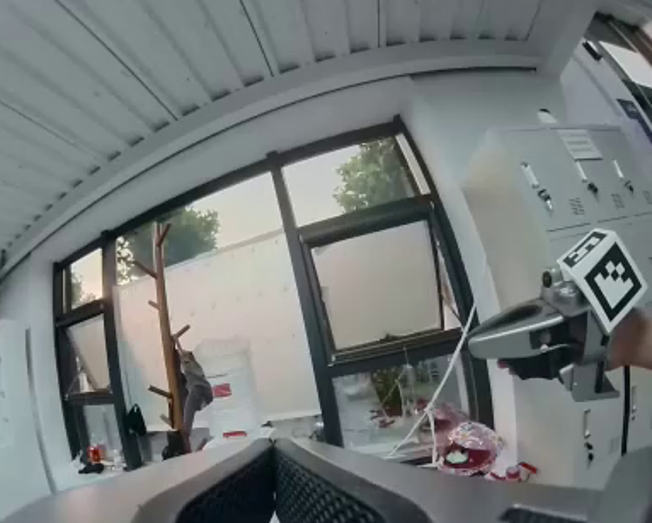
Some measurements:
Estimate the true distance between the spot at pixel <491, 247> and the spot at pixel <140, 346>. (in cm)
approx. 247.2 cm
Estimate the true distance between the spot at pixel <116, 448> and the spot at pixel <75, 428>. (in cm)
approx. 61.9 cm
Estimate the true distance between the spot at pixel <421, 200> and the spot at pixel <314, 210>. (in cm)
approx. 69.9 cm
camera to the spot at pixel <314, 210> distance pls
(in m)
approx. 1.788 m
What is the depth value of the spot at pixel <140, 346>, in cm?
approx. 165.6 cm
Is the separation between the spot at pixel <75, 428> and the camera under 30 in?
no
